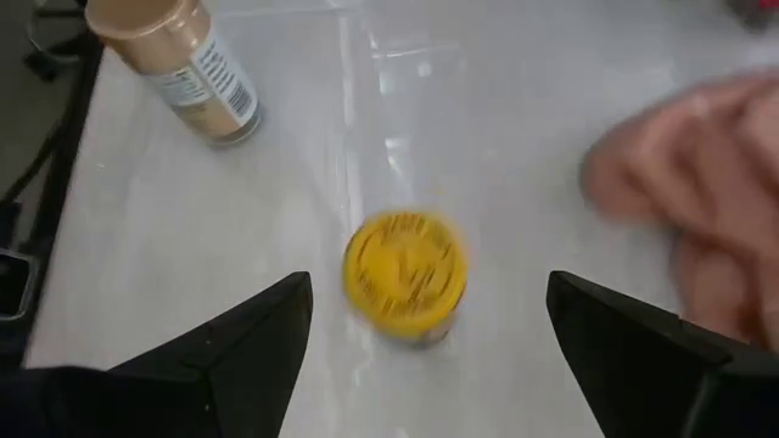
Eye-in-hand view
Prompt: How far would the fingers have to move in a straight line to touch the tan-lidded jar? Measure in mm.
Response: 215

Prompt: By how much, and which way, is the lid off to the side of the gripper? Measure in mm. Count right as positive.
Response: -8

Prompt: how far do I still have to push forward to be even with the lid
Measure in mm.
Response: 36

